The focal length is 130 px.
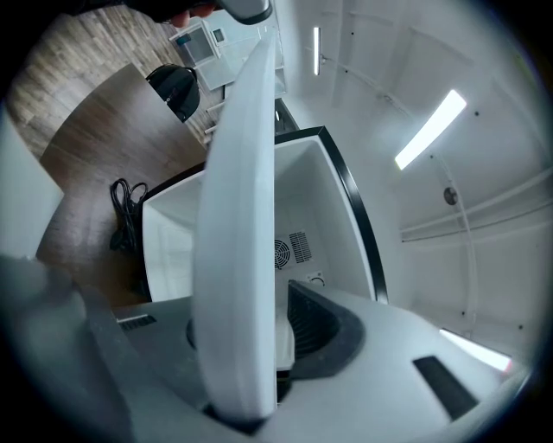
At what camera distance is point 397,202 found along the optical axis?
2188 millimetres

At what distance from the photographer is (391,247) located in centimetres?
210.3

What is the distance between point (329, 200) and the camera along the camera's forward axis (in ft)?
0.753

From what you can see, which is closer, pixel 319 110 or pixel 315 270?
pixel 315 270

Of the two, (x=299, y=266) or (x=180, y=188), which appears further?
(x=299, y=266)

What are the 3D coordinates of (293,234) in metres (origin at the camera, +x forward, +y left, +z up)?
(0.379, -0.043, -0.044)

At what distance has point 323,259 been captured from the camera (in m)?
0.355

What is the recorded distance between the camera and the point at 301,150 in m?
0.223

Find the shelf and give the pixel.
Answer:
(212,112)

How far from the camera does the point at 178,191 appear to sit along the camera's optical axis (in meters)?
0.215

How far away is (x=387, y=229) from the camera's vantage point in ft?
7.138

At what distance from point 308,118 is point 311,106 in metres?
0.574

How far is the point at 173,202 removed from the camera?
0.221 metres

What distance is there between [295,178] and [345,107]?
164.43 inches

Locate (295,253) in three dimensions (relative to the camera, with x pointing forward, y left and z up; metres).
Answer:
(0.369, -0.047, -0.099)

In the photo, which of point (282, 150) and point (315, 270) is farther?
point (315, 270)

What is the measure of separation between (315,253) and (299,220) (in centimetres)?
10.8

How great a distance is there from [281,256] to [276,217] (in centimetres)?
11.6
